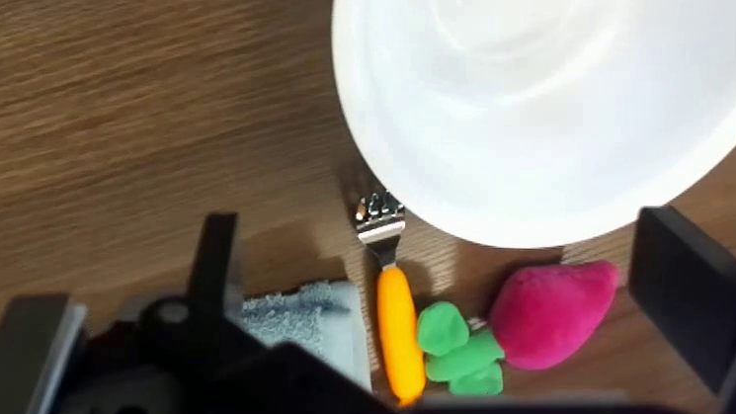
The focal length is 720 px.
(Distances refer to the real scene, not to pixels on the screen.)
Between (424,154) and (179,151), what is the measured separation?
0.11 m

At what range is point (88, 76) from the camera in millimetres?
290

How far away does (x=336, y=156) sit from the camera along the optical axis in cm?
34.5

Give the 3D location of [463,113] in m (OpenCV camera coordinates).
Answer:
(0.041, -0.041, 0.317)

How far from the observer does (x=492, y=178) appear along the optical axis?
1.040ft

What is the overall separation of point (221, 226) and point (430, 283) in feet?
0.88

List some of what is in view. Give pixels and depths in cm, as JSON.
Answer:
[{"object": "orange-handled fork", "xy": [396, 298], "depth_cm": 38.2}]

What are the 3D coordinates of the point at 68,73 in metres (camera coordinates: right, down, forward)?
(-0.123, -0.055, 0.286)

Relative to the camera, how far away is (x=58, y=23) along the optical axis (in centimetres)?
27.6

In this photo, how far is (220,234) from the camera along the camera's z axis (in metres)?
0.14

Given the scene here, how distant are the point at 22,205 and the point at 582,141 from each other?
0.25m

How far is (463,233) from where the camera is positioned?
312 mm

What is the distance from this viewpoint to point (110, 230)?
325 mm

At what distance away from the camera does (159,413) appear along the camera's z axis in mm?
114

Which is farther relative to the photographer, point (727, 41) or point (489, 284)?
point (489, 284)

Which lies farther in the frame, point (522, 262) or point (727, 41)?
point (522, 262)

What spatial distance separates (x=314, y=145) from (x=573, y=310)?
163 millimetres

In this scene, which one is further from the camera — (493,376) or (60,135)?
(493,376)
